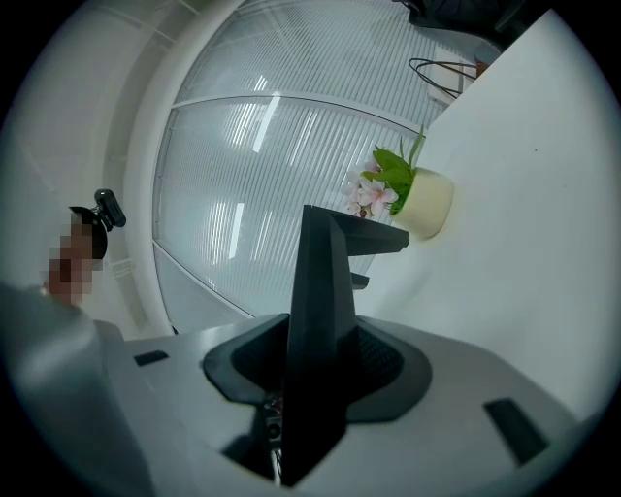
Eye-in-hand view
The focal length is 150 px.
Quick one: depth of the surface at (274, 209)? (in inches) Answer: Approx. 22.5 in.
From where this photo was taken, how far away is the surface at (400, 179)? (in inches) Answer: Approx. 7.8 in.
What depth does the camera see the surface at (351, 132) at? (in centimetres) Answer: Approx. 44.4 cm.
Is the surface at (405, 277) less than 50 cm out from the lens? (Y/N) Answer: Y.
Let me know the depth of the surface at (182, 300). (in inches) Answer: Approx. 35.7 in.
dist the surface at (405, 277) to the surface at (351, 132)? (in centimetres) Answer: Approx. 50.5 cm.
